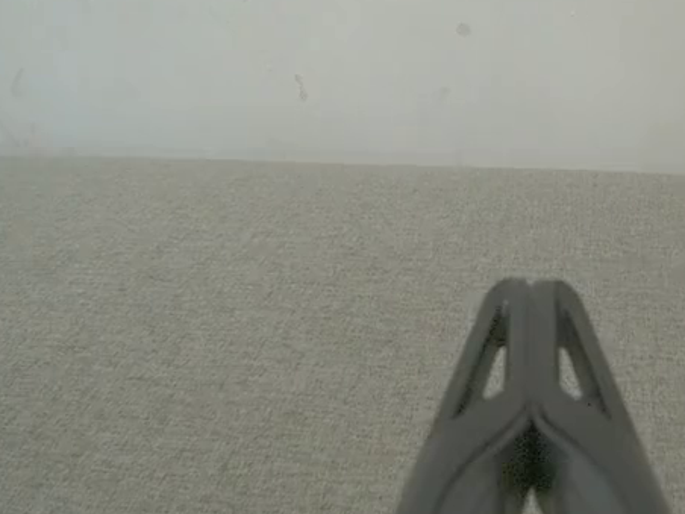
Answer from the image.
(1) Pixel column 473, row 135 is how far from the camera (inches)?
Solution: 21.7 in
(2) What's the depth of pixel column 159, row 223 in this frame (inches)?
Solution: 15.9 in
(3) What's the distance to pixel column 168, row 505 from the camera position (inches)?
Solution: 9.9 in
(4) Depth to pixel column 108, row 302, please. Measure in inches.
Solution: 13.6 in
(5) camera to pixel column 214, row 28 distance pls
Measure in inches.
Solution: 22.2 in
(6) Estimate how far from the lens pixel column 672, row 21 is. Measure in inches.
Solution: 17.8 in
(7) From the camera, how far is pixel column 6, row 141 (inches)?
Solution: 27.2 in
